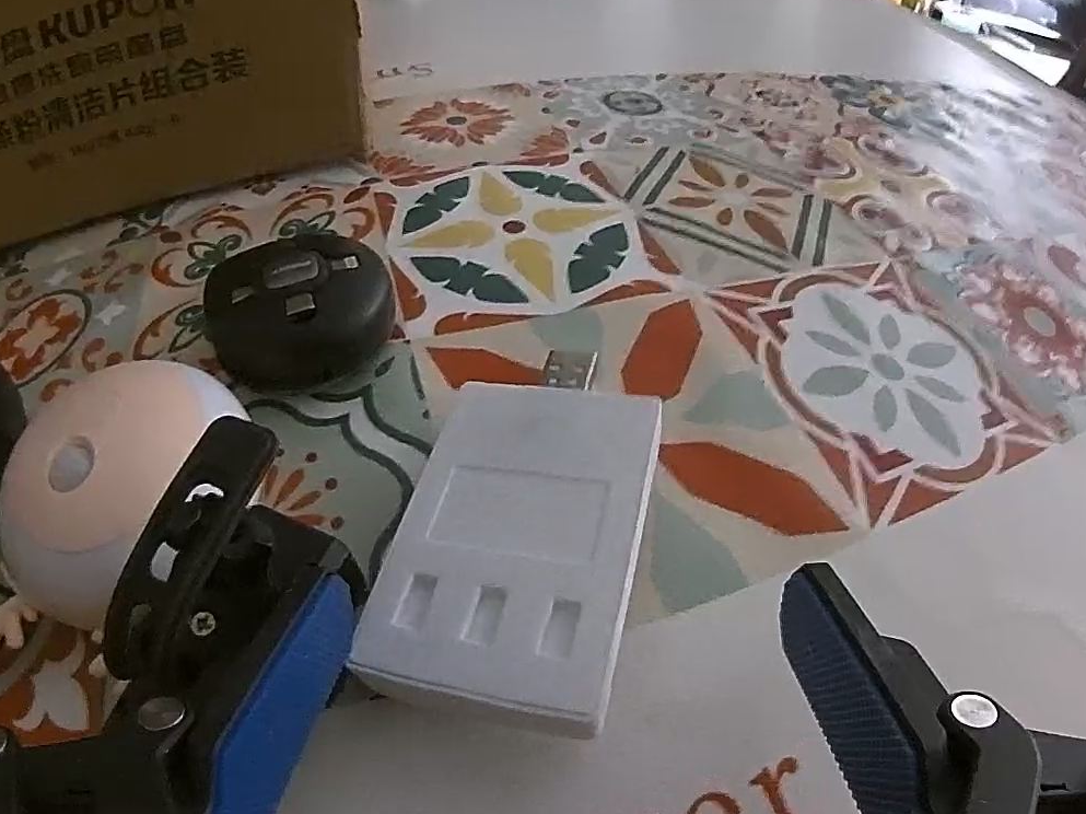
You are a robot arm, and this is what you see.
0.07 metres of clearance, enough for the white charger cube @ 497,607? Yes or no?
Yes.

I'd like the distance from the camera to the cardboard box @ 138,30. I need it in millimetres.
178 millimetres.

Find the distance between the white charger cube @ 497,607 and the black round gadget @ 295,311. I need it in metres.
0.093 metres.

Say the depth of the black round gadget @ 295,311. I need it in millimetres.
160 millimetres.

